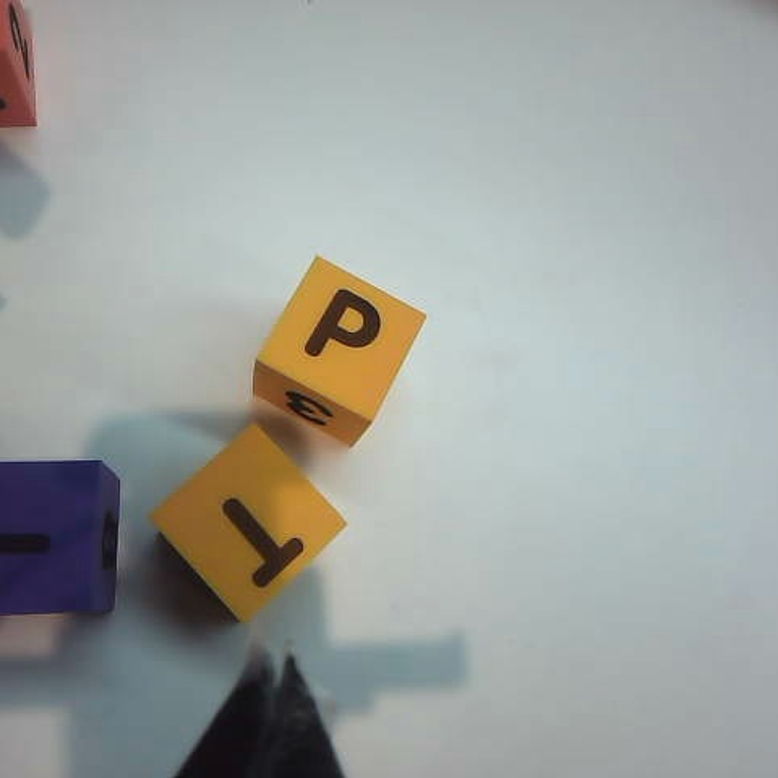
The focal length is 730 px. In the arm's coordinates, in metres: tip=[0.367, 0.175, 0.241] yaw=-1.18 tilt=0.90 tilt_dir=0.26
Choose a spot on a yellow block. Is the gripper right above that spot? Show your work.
Yellow block: pixel (247, 522)
Going straight down, the gripper lands at: (244, 652)
Offset right in the image ≈ -0.003 m
Offset up in the image ≈ 0.042 m
Image right, in the arm's axes = (cos(yaw), sin(yaw)) = (cos(-1.18), sin(-1.18)) = (0.381, -0.925)
Image up, in the arm's axes = (-sin(yaw), cos(yaw)) = (0.925, 0.381)
Move = offset right × image right + offset up × image up = -0.003 × (0.381, -0.925) + 0.042 × (0.925, 0.381) = (0.038, 0.019) m
Goal = tip + move = (0.367, 0.175) + (0.038, 0.019) = (0.405, 0.194) m
Length of the move = √(0.038² + 0.019²) = 0.042 m
Lined up (within 0.02 m)? 0.042 ≥ 0.02, so no
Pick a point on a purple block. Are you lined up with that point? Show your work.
Purple block: pixel (28, 530)
Going straight down, the gripper lands at: (244, 652)
Offset right in the image ≈ -0.074 m
Offset up in the image ≈ 0.037 m
Image right, in the arm's axes = (cos(yaw), sin(yaw)) = (cos(-1.18), sin(-1.18)) = (0.381, -0.925)
Image up, in the arm's axes = (-sin(yaw), cos(yaw)) = (0.925, 0.381)
Move = offset right × image right + offset up × image up = -0.074 × (0.381, -0.925) + 0.037 × (0.925, 0.381) = (0.006, 0.083) m
Goal = tip + move = (0.367, 0.175) + (0.006, 0.083) = (0.373, 0.258) m
Length of the move = √(0.006² + 0.083²) = 0.083 m
Lined up (within 0.02 m)? 0.083 ≥ 0.02, so no
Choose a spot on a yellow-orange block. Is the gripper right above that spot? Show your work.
Yellow-orange block: pixel (329, 360)
Going straight down, the gripper lands at: (244, 652)
Offset right in the image ≈ 0.025 m
Offset up in the image ≈ 0.104 m
Image right, in the arm's axes = (cos(yaw), sin(yaw)) = (cos(-1.18), sin(-1.18)) = (0.381, -0.925)
Image up, in the arm's axes = (-sin(yaw), cos(yaw)) = (0.925, 0.381)
Move = offset right × image right + offset up × image up = 0.025 × (0.381, -0.925) + 0.104 × (0.925, 0.381) = (0.106, 0.016) m
Goal = tip + move = (0.367, 0.175) + (0.106, 0.016) = (0.473, 0.191) m
Length of the move = √(0.106² + 0.016²) = 0.107 m
Lined up (within 0.02 m)? 0.107 ≥ 0.02, so no
